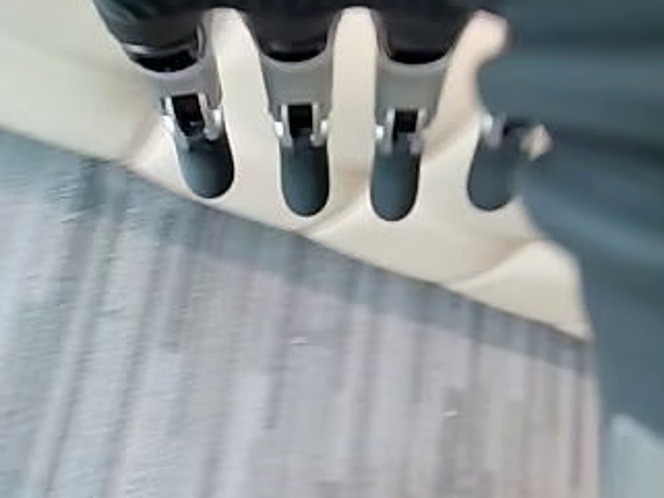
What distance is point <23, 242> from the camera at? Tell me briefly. About 0.643 m.
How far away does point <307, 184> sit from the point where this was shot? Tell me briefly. Point <307, 184> sits about 0.189 m away.
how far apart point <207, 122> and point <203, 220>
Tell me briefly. About 0.574 m apart.
